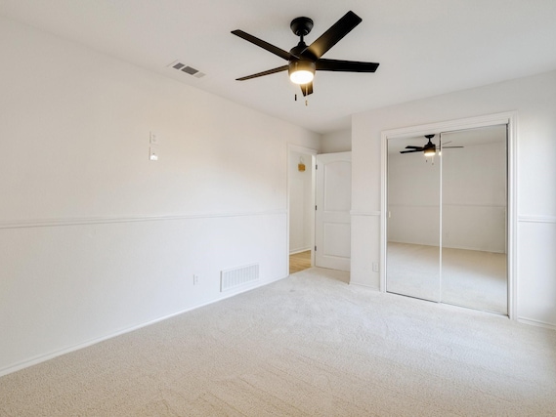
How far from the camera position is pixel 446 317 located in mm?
2914

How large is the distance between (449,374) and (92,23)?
12.2 feet

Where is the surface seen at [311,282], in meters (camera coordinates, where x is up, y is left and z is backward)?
(-1.14, -0.52, -4.22)

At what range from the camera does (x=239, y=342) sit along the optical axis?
2443 millimetres

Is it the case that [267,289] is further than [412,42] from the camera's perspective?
Yes

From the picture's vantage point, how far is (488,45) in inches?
88.3

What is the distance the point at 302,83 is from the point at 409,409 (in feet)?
7.55

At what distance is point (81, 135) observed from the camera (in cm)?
241

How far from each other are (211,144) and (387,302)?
295 centimetres

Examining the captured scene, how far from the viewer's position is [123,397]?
5.81 ft

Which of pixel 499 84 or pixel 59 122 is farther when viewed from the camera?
pixel 499 84

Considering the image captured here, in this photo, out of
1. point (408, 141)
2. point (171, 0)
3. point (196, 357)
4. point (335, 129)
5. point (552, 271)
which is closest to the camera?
point (171, 0)

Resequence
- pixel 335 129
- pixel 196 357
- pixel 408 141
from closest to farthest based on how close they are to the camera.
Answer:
pixel 196 357 < pixel 408 141 < pixel 335 129

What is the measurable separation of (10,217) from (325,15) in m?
2.72

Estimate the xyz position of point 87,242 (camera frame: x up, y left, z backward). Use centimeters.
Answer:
(-30, 166, -246)

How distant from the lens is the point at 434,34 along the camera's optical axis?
2.12m

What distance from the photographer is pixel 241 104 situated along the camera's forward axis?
377cm

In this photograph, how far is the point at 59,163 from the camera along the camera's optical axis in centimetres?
231

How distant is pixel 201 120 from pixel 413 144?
2749 mm

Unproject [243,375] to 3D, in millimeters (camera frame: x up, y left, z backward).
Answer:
(-1196, 242, -1979)

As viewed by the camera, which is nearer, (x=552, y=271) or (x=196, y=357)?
(x=196, y=357)

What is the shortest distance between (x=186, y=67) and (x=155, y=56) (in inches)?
11.5

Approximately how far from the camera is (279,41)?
228cm
